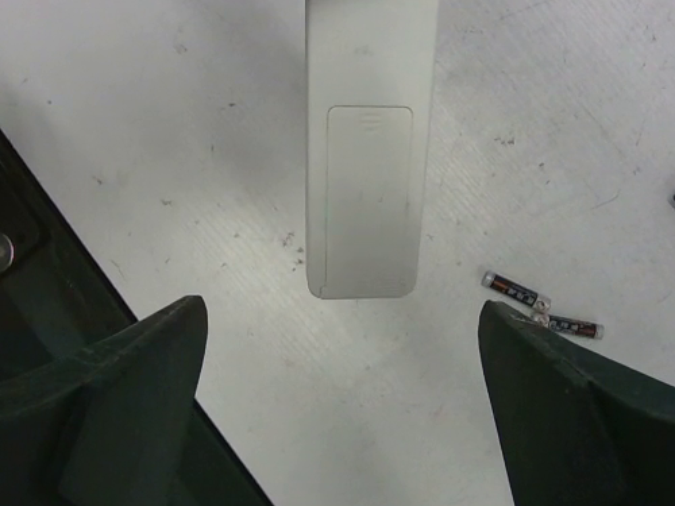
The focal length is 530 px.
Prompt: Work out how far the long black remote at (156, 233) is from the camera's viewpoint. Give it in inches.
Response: I'd need a view that shows the long black remote, and this one doesn't.

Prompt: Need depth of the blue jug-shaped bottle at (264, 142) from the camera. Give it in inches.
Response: I can't see the blue jug-shaped bottle here.

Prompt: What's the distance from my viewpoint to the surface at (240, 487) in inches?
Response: Approximately 14.1 inches

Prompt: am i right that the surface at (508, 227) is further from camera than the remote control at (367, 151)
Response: Yep

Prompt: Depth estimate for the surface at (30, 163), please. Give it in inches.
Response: Approximately 14.9 inches

